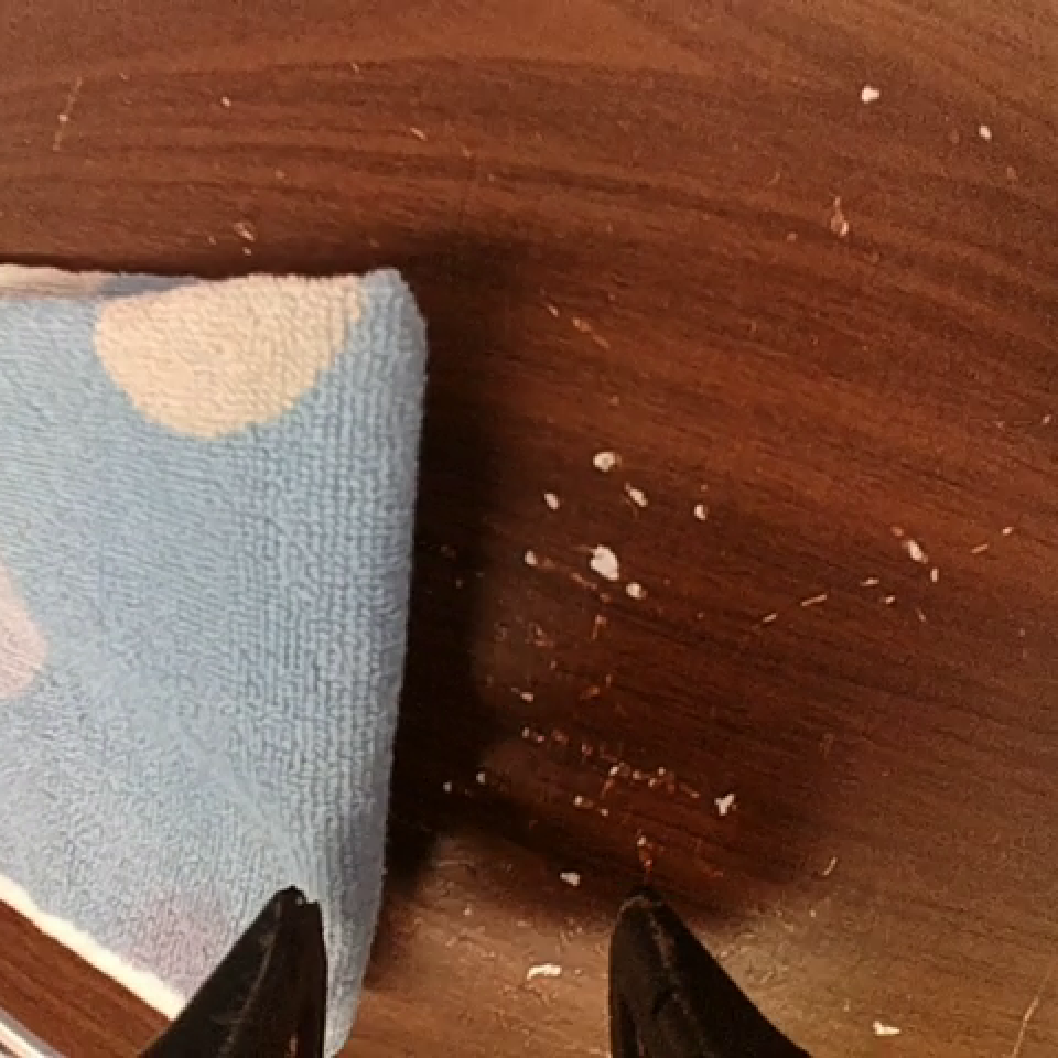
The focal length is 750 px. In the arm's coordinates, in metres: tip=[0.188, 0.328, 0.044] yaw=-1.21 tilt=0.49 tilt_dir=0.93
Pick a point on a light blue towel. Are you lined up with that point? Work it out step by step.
Light blue towel: at (76, 527)
Going straight down, the gripper lands at: (509, 844)
Gap right in the image: about -0.078 m
Gap up in the image: about 0.056 m
Image right, in the arm's axes = (cos(yaw), sin(yaw)) = (cos(-1.21), sin(-1.21)) = (0.353, -0.936)
Image up, in the arm's axes = (-sin(yaw), cos(yaw)) = (0.936, 0.353)
Move = gap right * image right + gap up * image up = -0.078 * (0.353, -0.936) + 0.056 * (0.936, 0.353) = (0.025, 0.093) m
Goal = tip + move = (0.188, 0.328) + (0.025, 0.093) = (0.213, 0.421) m
Distance to move = sqrt(0.025^2 + 0.093^2) = 0.096 m
Lined up (within 0.02 m)? 0.096 >= 0.02, so no
